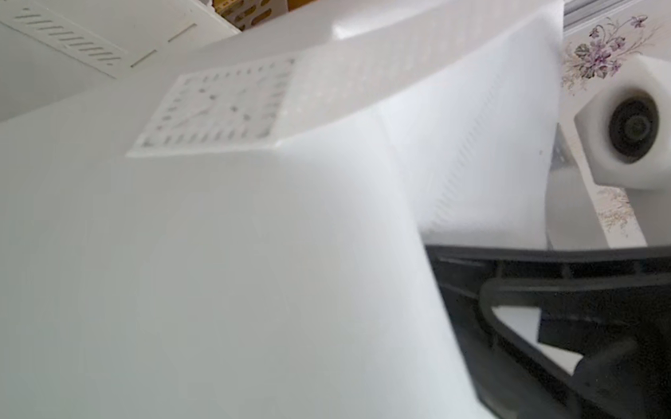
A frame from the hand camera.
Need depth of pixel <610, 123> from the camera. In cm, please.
Roughly 16.7 centimeters.
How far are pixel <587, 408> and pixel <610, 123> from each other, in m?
Roughly 0.108 meters.
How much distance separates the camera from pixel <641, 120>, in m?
Roughly 0.157 meters.
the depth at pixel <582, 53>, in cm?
Roughly 89.5 centimeters.
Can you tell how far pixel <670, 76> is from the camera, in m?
Roughly 0.154 meters.
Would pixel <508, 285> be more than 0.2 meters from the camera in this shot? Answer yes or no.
No.
